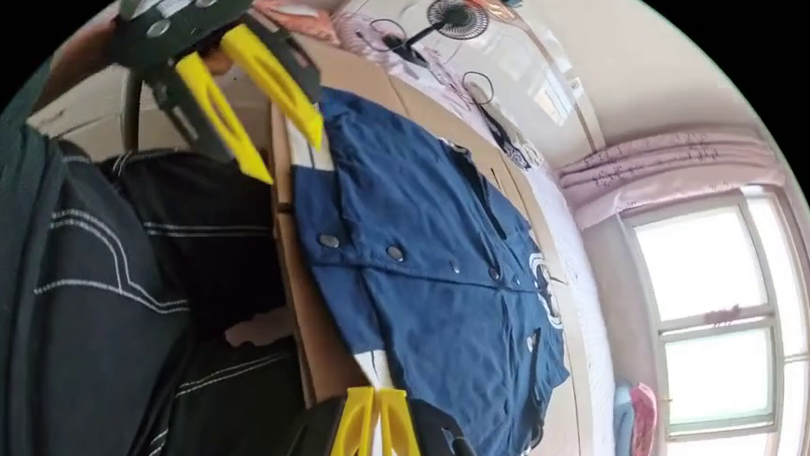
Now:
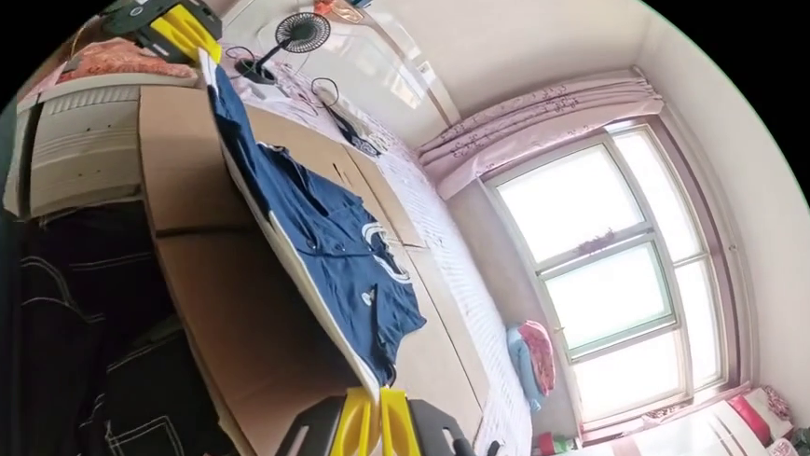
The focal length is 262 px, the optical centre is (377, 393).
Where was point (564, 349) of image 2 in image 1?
[665, 423]
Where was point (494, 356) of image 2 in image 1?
[602, 417]
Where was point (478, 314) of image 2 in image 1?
[598, 368]
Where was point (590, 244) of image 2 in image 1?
[715, 315]
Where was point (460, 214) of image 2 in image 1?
[594, 248]
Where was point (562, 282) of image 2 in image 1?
[681, 348]
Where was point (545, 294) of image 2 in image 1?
[662, 358]
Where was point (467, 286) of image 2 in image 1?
[593, 334]
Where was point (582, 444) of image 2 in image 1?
out of view
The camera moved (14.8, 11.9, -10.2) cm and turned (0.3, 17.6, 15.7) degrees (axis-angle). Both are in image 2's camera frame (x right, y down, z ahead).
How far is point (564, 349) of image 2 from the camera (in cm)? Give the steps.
Same point in image 1: (665, 423)
Lens distortion: too large to triangulate
Depth ≈ 314.7 cm
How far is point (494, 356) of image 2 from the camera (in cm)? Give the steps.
Same point in image 1: (602, 417)
Lens distortion: too large to triangulate
Depth ≈ 204.7 cm
